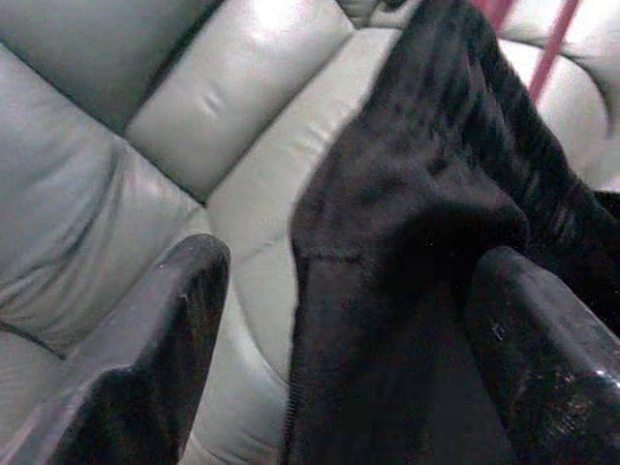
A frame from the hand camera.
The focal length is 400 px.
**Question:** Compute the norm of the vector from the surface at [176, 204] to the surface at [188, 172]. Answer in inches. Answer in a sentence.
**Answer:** The real-world distance between the surface at [176, 204] and the surface at [188, 172] is approximately 2.8 inches.

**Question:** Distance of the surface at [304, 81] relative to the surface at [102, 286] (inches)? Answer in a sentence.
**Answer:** Going straight from the surface at [102, 286] to the surface at [304, 81] covers 22.6 inches.

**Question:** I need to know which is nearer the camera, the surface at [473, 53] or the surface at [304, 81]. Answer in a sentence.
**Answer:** Of the surface at [304, 81] and the surface at [473, 53], the one nearer the lens is the surface at [473, 53].

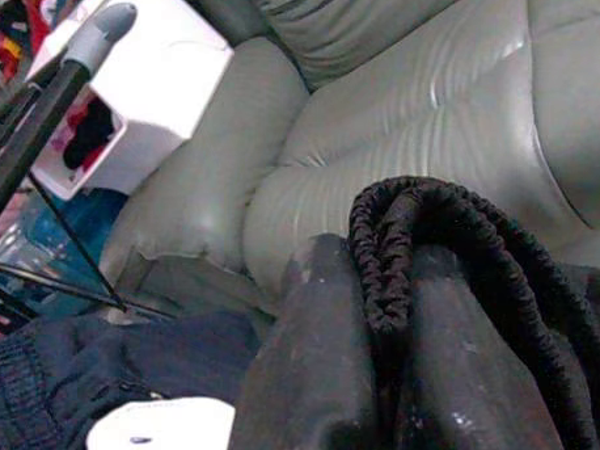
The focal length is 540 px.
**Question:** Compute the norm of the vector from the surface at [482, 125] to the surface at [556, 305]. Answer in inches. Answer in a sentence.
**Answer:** The real-world distance between the surface at [482, 125] and the surface at [556, 305] is approximately 21.7 inches.

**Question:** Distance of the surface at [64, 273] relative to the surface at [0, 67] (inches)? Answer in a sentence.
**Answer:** Going straight from the surface at [0, 67] to the surface at [64, 273] covers 26.0 inches.

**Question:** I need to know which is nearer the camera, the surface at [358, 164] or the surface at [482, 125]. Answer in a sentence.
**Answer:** Of the surface at [482, 125] and the surface at [358, 164], the one nearer the lens is the surface at [482, 125].

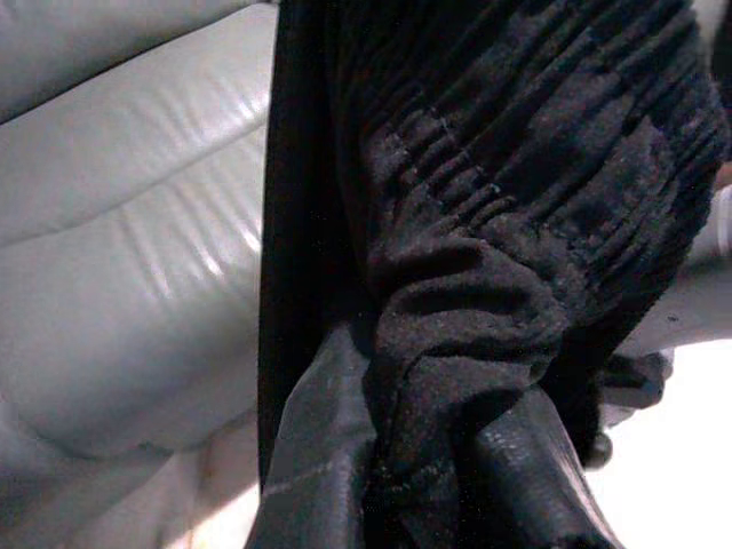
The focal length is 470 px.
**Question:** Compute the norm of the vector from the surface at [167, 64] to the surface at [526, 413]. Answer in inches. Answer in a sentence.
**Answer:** The real-world distance between the surface at [167, 64] and the surface at [526, 413] is approximately 26.9 inches.

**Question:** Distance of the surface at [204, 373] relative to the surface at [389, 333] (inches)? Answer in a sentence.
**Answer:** Going straight from the surface at [389, 333] to the surface at [204, 373] covers 17.6 inches.

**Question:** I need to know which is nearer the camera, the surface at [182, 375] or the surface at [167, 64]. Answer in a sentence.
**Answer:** Of the surface at [167, 64] and the surface at [182, 375], the one nearer the lens is the surface at [182, 375].

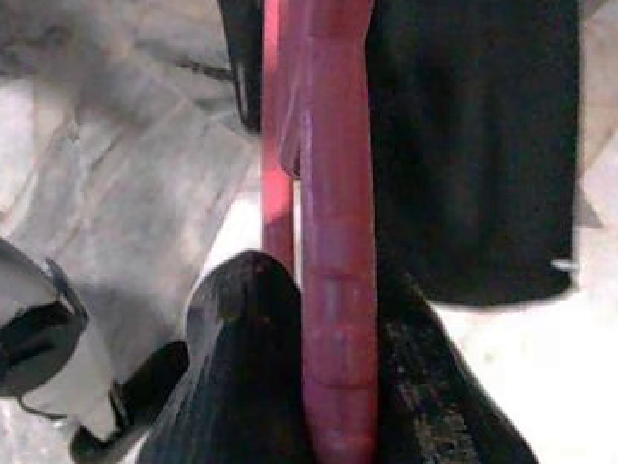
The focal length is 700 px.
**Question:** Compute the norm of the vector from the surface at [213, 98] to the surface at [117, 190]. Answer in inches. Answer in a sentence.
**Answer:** The real-world distance between the surface at [213, 98] and the surface at [117, 190] is approximately 6.8 inches.

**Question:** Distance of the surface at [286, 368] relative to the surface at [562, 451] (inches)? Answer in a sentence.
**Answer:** Going straight from the surface at [562, 451] to the surface at [286, 368] covers 28.0 inches.

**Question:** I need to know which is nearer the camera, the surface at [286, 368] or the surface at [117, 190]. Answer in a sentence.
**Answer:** Of the surface at [117, 190] and the surface at [286, 368], the one nearer the lens is the surface at [286, 368].

